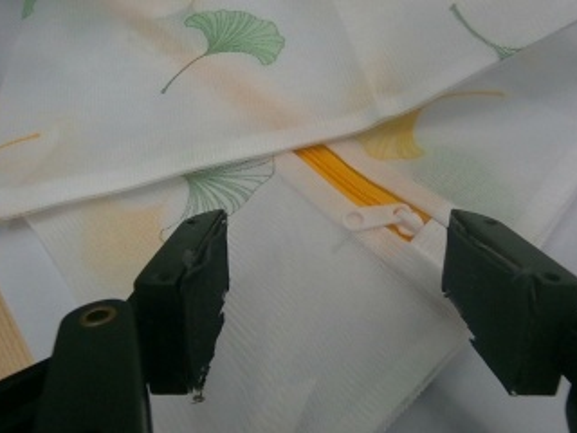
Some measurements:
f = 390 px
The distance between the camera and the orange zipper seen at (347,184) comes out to 14 centimeters.
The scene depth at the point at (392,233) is 12 centimeters.
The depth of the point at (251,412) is 11 centimeters.
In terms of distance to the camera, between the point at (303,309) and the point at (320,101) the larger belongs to the point at (320,101).
